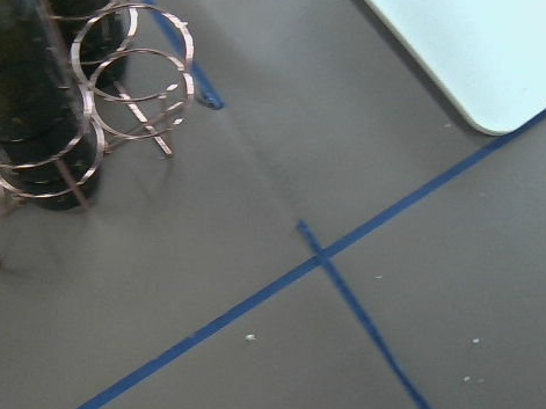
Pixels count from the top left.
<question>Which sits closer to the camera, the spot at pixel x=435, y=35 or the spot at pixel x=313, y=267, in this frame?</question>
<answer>the spot at pixel x=313, y=267</answer>
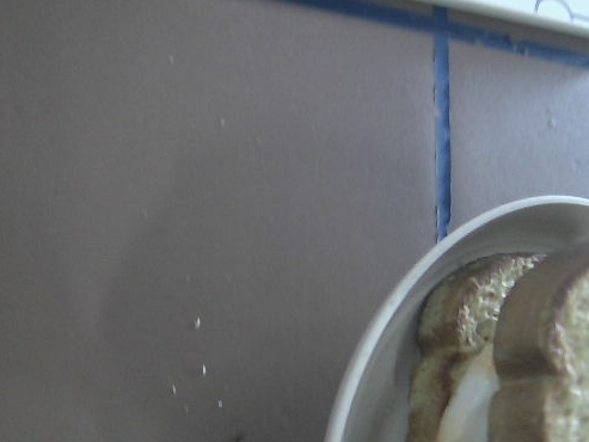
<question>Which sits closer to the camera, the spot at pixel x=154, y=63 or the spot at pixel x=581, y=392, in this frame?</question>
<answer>the spot at pixel x=581, y=392</answer>
